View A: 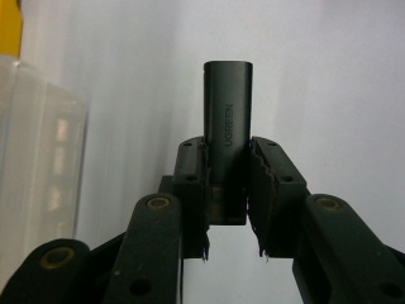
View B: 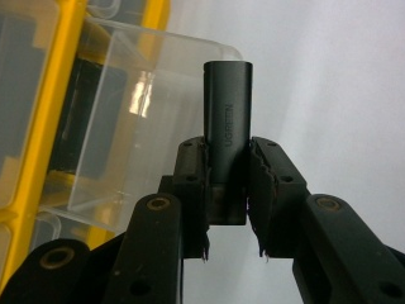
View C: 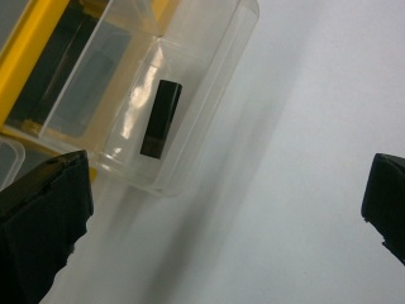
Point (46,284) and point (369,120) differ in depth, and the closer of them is point (46,284).
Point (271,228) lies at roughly 23 centimeters from the camera.
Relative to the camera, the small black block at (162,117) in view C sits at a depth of 21 centimeters.
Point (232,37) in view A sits 21 centimeters from the camera.
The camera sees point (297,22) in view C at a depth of 25 centimeters.
